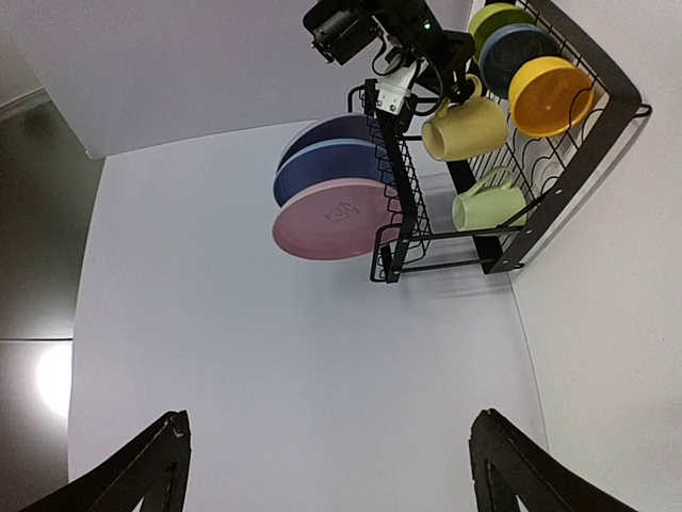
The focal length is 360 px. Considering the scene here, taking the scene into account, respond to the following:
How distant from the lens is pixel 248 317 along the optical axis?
653mm

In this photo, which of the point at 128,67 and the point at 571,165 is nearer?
the point at 571,165

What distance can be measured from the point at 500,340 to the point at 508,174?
0.990ft

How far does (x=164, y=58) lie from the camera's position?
0.661 meters

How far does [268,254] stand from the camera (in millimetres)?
712

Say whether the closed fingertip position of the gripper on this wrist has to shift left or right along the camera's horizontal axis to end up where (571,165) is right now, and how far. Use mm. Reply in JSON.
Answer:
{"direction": "right", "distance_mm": 262}

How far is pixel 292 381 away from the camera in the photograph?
59.6 centimetres

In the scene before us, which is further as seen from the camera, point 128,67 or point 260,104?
point 260,104

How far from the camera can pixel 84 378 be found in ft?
1.960

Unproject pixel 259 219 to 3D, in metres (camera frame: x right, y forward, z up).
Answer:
(-0.150, 0.752, 0.063)

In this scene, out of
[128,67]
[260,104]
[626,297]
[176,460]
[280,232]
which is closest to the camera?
[176,460]

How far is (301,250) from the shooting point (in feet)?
1.816

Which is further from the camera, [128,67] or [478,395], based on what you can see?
[128,67]

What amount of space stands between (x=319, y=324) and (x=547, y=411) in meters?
0.437

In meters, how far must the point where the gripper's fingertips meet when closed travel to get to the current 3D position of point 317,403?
0.527

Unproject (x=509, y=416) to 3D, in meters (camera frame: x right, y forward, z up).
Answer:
(0.314, 0.545, -0.294)

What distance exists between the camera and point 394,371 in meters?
0.598

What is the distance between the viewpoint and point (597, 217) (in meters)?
0.375

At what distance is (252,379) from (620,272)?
583 millimetres

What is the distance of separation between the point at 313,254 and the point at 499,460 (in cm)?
50.4

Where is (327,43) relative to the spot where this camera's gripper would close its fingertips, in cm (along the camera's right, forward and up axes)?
(-0.3, 22.9, 25.6)

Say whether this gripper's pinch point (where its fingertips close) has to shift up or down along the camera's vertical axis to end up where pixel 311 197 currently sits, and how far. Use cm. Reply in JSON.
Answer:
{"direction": "up", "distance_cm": 11.6}

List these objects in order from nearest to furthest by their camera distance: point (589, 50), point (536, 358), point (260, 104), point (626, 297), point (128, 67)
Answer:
point (589, 50) → point (626, 297) → point (536, 358) → point (128, 67) → point (260, 104)

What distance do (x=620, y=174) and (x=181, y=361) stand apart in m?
0.736

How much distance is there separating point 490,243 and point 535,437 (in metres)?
0.365

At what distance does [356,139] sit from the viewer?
1.638 feet

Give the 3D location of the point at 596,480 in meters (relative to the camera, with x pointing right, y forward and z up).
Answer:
(0.380, 0.354, -0.331)
